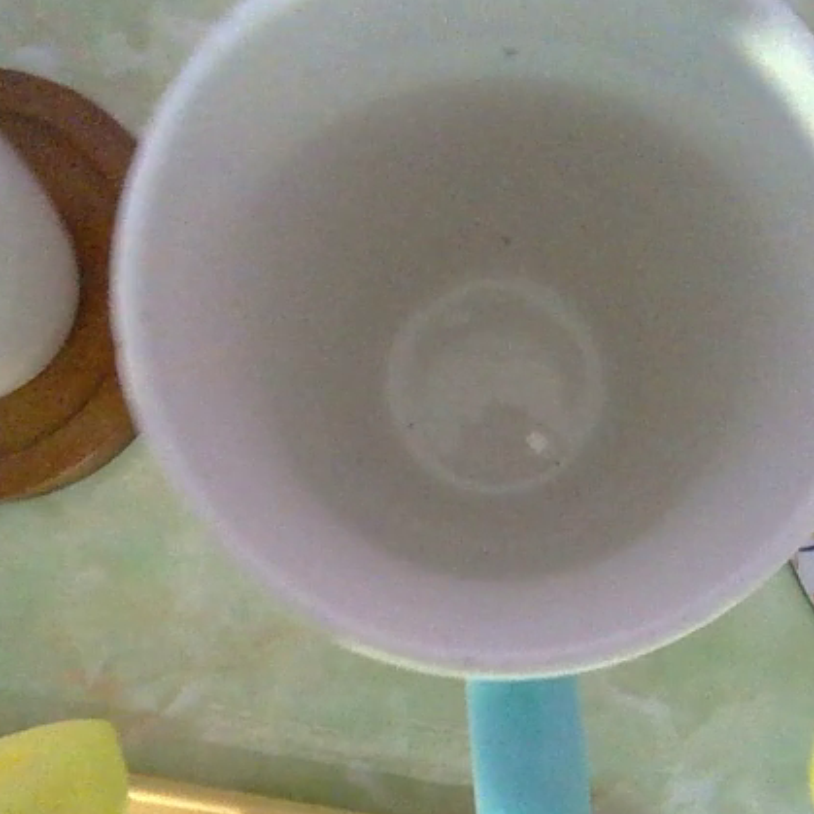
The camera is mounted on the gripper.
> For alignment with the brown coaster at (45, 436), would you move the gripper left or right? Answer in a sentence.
To reach the brown coaster at (45, 436), the hand has to go left.
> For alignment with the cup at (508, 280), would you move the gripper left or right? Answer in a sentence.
To reach the cup at (508, 280), the hand has to go right.
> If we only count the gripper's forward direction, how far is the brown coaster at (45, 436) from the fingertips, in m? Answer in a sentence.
The approach depth from the fingertips to the brown coaster at (45, 436) is about 0.101 metres.
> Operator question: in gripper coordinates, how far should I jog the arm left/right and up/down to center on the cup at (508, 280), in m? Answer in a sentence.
To line the gripper up with the cup at (508, 280) in its own frame, it should move 0.011 metres right and 0.034 metres up.
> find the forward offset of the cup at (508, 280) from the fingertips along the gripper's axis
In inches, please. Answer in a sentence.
To be level with the cup at (508, 280), the gripper must still advance 4.2 inches.
